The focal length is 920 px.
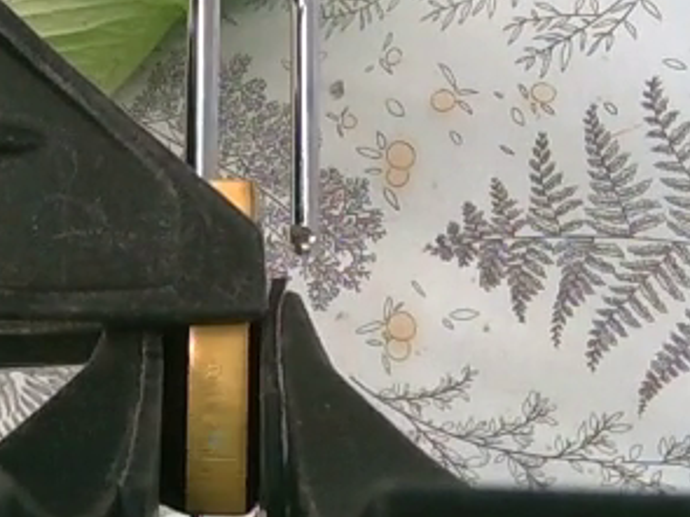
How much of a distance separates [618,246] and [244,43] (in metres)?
0.162

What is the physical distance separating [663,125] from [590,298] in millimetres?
58

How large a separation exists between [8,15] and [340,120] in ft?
0.754

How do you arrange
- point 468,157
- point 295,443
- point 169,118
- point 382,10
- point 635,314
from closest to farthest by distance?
point 295,443, point 635,314, point 468,157, point 382,10, point 169,118

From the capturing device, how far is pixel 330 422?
94mm

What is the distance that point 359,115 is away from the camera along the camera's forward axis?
0.337m

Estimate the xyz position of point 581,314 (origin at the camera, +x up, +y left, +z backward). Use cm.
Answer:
(-1.7, -7.2, -29.7)

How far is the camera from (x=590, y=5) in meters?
0.310

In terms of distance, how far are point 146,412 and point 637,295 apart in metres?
0.224

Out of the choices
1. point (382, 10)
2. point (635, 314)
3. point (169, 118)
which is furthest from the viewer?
point (169, 118)

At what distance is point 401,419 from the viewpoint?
31.4 centimetres

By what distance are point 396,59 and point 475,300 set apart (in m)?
0.092

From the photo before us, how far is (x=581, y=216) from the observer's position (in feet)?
0.989

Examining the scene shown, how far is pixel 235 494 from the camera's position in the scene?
0.383 feet

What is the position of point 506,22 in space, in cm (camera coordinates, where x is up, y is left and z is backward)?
(8.1, -5.5, -32.0)

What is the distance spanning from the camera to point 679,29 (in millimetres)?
297

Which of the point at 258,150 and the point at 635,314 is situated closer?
the point at 635,314

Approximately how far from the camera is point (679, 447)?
0.281 m

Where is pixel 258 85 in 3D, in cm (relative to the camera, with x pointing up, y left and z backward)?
(6.8, 3.4, -35.6)

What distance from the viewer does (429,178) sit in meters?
0.323

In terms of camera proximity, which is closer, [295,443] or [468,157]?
[295,443]

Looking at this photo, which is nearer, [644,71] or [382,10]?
[644,71]

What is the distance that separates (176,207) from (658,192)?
211 millimetres
